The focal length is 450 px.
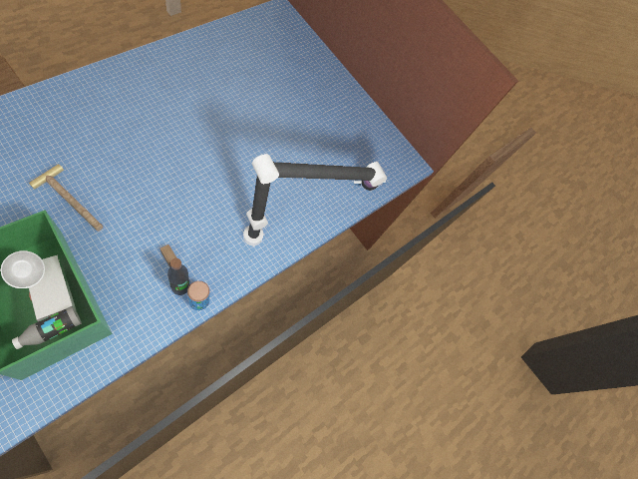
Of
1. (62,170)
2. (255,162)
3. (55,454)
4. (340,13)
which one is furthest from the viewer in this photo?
(55,454)

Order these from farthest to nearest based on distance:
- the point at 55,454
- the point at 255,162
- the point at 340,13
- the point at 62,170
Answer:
the point at 55,454, the point at 340,13, the point at 62,170, the point at 255,162

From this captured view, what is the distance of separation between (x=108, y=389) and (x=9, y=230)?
1120 millimetres

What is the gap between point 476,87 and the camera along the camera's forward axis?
1534 mm

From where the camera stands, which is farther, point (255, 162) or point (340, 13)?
point (340, 13)

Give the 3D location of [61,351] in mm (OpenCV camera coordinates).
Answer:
(-721, 314, 1267)

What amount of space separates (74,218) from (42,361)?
1.574 ft

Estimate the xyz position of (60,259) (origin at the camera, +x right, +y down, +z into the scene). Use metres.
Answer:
(-0.820, 0.065, 1.435)

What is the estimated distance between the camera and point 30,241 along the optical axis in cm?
140.6

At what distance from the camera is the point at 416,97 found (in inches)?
69.85

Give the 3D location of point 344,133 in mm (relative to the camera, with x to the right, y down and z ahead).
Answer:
(106, -441, 1881)

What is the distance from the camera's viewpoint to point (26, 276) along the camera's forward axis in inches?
50.99

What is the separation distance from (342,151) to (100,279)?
3.323 ft

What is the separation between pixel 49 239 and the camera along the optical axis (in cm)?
145.0

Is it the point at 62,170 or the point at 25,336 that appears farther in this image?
the point at 62,170

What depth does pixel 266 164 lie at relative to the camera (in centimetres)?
116.3

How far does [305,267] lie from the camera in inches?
102.04

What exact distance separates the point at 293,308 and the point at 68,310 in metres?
1.373

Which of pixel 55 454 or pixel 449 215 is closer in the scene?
pixel 449 215

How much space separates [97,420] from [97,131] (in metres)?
1.316

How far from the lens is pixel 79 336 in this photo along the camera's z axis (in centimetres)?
124.3

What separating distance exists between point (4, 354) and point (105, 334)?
251 millimetres

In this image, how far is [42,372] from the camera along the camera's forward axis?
1.309 m
